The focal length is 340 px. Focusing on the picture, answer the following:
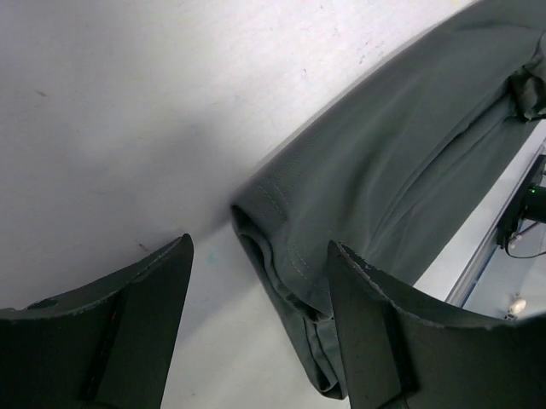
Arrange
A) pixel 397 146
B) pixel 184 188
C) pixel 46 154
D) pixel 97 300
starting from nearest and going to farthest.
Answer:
1. pixel 97 300
2. pixel 46 154
3. pixel 184 188
4. pixel 397 146

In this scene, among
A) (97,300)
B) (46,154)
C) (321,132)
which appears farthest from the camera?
(321,132)

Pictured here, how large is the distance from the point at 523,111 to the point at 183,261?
1.470 ft

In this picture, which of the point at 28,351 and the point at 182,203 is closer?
the point at 28,351

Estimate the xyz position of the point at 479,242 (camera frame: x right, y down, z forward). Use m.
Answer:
(0.317, 0.055, 0.507)

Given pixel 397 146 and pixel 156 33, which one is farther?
pixel 397 146

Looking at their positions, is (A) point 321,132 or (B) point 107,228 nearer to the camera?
(B) point 107,228

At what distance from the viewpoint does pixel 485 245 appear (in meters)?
0.540

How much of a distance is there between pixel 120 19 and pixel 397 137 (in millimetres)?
197

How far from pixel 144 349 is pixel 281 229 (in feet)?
0.301

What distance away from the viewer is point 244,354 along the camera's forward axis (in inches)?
7.99

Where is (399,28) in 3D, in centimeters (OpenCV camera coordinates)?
(8.4, -11.7, 21.6)

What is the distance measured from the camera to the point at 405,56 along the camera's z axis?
22.5cm

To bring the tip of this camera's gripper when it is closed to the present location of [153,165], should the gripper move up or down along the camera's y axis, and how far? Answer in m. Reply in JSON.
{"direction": "up", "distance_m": 0.034}

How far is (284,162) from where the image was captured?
7.01 inches

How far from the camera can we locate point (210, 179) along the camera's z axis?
15.1 cm

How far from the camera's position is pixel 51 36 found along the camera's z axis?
0.327 ft

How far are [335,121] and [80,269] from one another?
0.496 ft

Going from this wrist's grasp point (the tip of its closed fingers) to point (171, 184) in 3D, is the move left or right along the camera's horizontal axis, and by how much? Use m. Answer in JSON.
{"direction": "left", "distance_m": 0.036}

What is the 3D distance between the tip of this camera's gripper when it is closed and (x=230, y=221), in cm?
2.4

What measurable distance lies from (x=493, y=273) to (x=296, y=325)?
59.0 cm

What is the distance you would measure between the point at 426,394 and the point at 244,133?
0.411 feet

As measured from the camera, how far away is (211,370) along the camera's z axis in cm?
18.7

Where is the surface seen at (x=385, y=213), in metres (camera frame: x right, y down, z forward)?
(0.089, 0.005, 0.261)

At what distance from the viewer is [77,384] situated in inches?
2.67

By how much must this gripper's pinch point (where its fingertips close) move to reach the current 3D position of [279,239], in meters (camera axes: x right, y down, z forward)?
(0.010, -0.001, 0.025)

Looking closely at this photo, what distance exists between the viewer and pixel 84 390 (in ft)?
0.234
